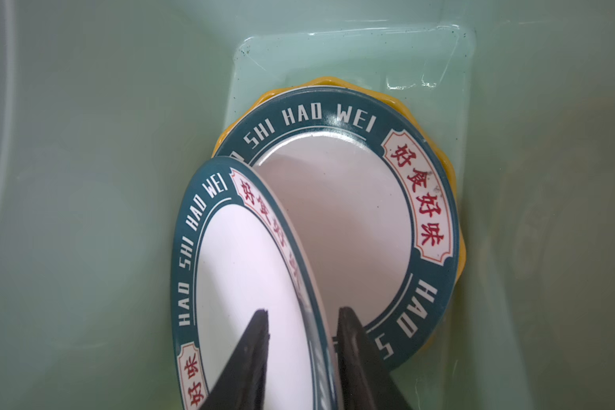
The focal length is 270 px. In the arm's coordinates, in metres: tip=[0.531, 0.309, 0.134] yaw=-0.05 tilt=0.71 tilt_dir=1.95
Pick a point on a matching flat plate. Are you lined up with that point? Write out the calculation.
Matching flat plate: at (349, 212)
Where the gripper would land if lowered vertically: (343, 274)
Error right in the picture ~ 0.005 m
Error up in the picture ~ 0.039 m
Picture right, in the arm's axes = (cos(yaw), sin(yaw)) = (cos(-0.05), sin(-0.05)) = (0.999, -0.050)
Picture up, in the arm's axes = (-sin(yaw), cos(yaw)) = (0.050, 0.999)
Move = error right * picture right + error up * picture up = 0.005 * (0.999, -0.050) + 0.039 * (0.050, 0.999) = (0.007, 0.039) m
New position = tip + move = (0.531, 0.309) + (0.007, 0.039) = (0.538, 0.348) m
Distance to move = sqrt(0.007**2 + 0.039**2) = 0.040 m
Lined up (within 0.02 m)? 0.040 >= 0.02, so no
